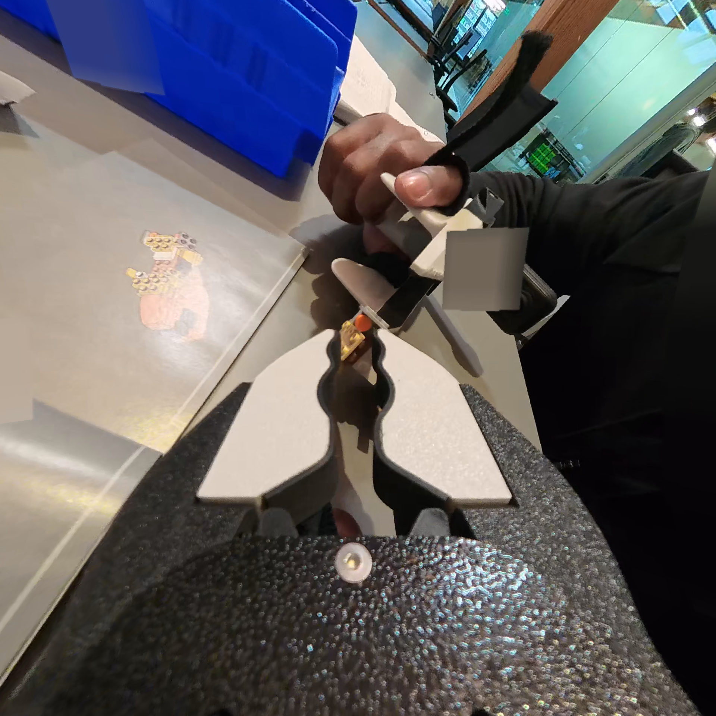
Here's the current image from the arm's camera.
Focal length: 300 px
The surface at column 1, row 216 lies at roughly 13 centimetres from the camera.
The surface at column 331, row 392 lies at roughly 10 centimetres from the camera.
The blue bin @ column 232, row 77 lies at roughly 21 centimetres from the camera.
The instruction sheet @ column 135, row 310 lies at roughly 14 centimetres from the camera.
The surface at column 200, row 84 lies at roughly 22 centimetres from the camera.
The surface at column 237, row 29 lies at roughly 19 centimetres from the camera.
